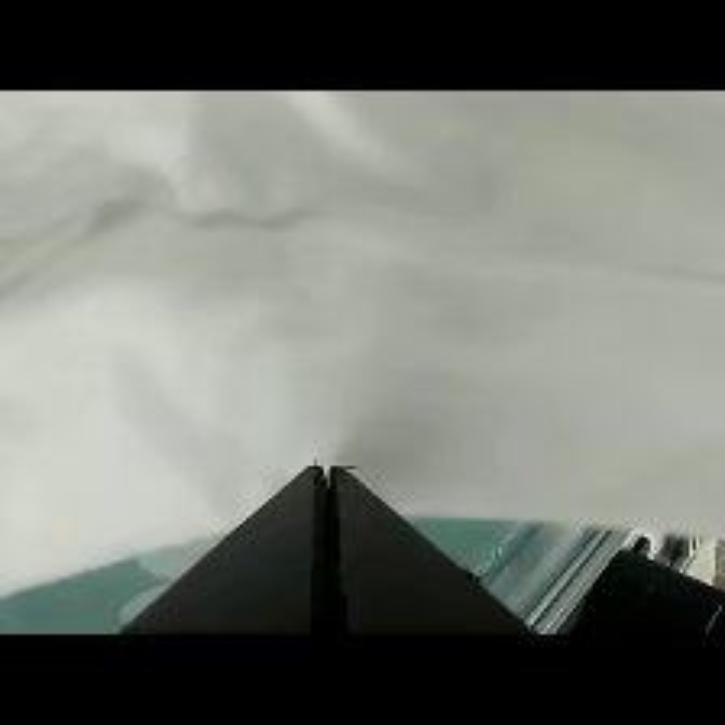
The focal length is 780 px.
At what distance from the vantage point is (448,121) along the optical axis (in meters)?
0.297

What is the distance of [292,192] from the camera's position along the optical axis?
0.251 meters

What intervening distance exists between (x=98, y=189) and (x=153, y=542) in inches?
4.45

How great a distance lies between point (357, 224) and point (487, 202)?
79mm

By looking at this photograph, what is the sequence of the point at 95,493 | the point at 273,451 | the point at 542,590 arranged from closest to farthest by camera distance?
the point at 95,493 < the point at 273,451 < the point at 542,590

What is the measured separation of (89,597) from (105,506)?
0.097ft

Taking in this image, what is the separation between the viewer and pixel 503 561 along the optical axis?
0.441 metres

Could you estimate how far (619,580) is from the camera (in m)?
0.498

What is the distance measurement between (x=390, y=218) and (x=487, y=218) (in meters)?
0.063

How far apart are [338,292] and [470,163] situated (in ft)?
0.277

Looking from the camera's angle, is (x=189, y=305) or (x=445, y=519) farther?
(x=445, y=519)

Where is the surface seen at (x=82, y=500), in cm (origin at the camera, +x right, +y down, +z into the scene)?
(-7.4, 3.6, 22.5)

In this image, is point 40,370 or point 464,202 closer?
point 40,370

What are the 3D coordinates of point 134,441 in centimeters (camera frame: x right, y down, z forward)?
(-6.1, 2.0, 23.4)

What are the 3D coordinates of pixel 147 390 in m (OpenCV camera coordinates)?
(-0.057, 0.004, 0.232)

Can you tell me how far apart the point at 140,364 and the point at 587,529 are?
38.0 centimetres

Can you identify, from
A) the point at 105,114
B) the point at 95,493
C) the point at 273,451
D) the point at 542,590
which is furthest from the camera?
the point at 542,590

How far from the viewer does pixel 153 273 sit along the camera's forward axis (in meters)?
0.221

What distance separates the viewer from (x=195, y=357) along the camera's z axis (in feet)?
0.793

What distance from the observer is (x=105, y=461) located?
0.228 metres

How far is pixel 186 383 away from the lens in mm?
242

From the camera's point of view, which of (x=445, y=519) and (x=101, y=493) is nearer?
(x=101, y=493)

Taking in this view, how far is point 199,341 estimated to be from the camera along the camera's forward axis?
241 millimetres
